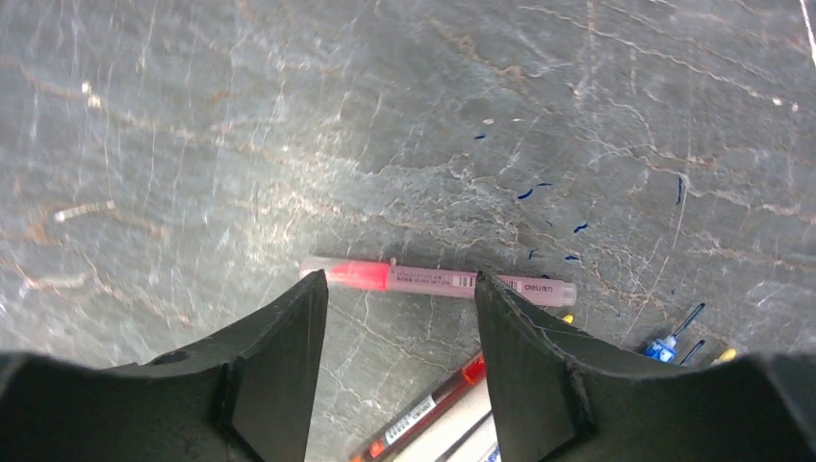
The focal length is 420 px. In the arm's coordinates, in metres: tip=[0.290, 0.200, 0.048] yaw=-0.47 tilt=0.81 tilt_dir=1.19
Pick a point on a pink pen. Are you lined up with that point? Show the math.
Pink pen: at (437, 280)
Spot straight below the gripper: (410, 262)
Error right in the image ≈ 0.012 m
Error up in the image ≈ -0.008 m
Image right, in the arm's axes = (cos(yaw), sin(yaw)) = (cos(-0.47), sin(-0.47)) = (0.892, -0.453)
Image up, in the arm's axes = (-sin(yaw), cos(yaw)) = (0.453, 0.892)
Move = error right · image right + error up · image up = 0.012 · (0.892, -0.453) + (-0.008) · (0.453, 0.892) = (0.007, -0.013) m
New position = tip + move = (0.290, 0.200) + (0.007, -0.013) = (0.297, 0.187) m
Distance to move = √(0.007² + (-0.013)²) = 0.015 m
Lined up (within 0.02 m)? 0.015 < 0.02, so yes
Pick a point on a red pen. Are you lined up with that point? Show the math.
Red pen: at (434, 399)
Spot straight below the gripper: (410, 262)
Error right in the image ≈ 0.011 m
Error up in the image ≈ -0.065 m
Image right, in the arm's axes = (cos(yaw), sin(yaw)) = (cos(-0.47), sin(-0.47)) = (0.892, -0.453)
Image up, in the arm's axes = (-sin(yaw), cos(yaw)) = (0.453, 0.892)
Move = error right · image right + error up · image up = 0.011 · (0.892, -0.453) + (-0.065) · (0.453, 0.892) = (-0.020, -0.063) m
New position = tip + move = (0.290, 0.200) + (-0.020, -0.063) = (0.270, 0.137) m
Distance to move = √((-0.020)² + (-0.063)²) = 0.066 m
Lined up (within 0.02 m)? 0.066 ≥ 0.02, so no
